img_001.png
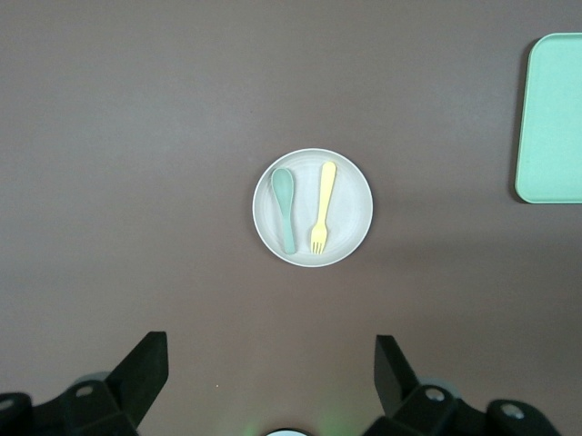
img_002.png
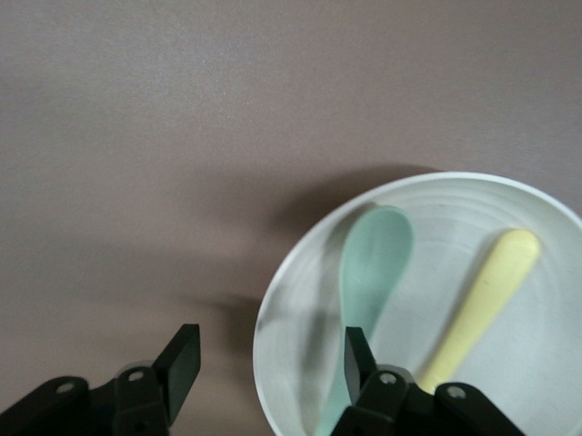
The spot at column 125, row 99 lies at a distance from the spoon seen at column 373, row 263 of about 15.4cm.
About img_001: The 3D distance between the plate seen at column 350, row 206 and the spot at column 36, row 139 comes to 54.2cm.
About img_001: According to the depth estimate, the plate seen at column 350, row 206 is 59.7cm from the camera.
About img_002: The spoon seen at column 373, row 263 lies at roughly 19.0cm from the camera.
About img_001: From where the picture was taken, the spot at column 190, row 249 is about 61.8cm away.
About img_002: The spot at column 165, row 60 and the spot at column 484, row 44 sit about 16.3cm from each other.
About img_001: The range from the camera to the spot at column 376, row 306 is 62.9cm.
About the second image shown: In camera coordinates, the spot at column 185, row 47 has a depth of 17.4cm.
